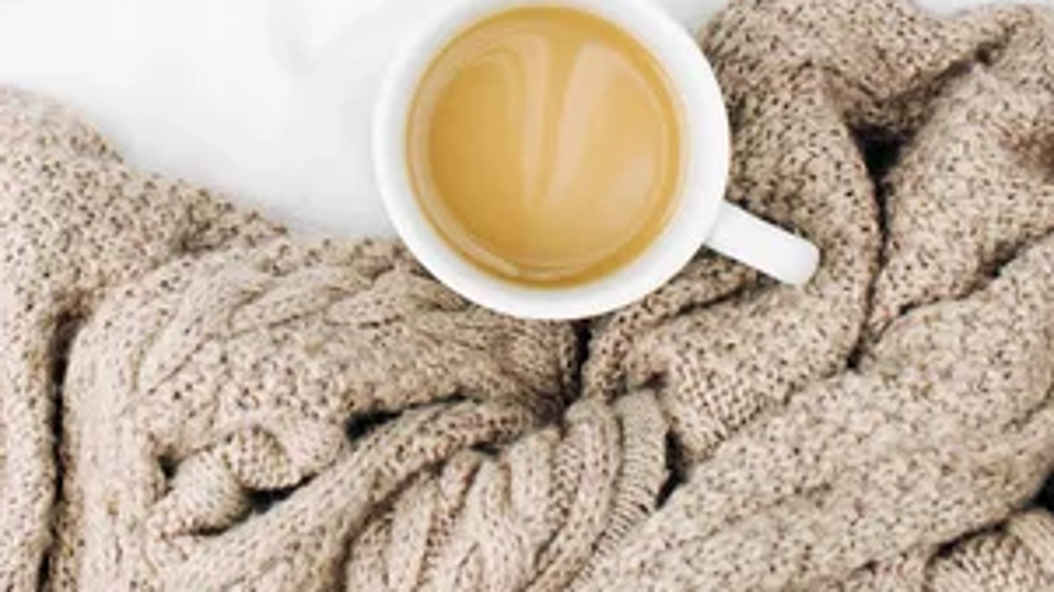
The depth at pixel (x=477, y=19) is 26.3 inches.
Looking through the camera, the white ceramic mug is about 26.2 inches away.
The distance from the camera to the coffee cup comes out to 27.1 inches.
The distance from the camera to pixel (x=730, y=495) comes out to 25.9 inches.
The camera is separated from pixel (x=1020, y=260) by 26.4 inches.
As the crow flies, the white ceramic mug seen at (x=695, y=183) to the coffee cup seen at (x=562, y=152) is 1.5 inches.
Measured from the camera, pixel (x=145, y=162) is 28.3 inches away.
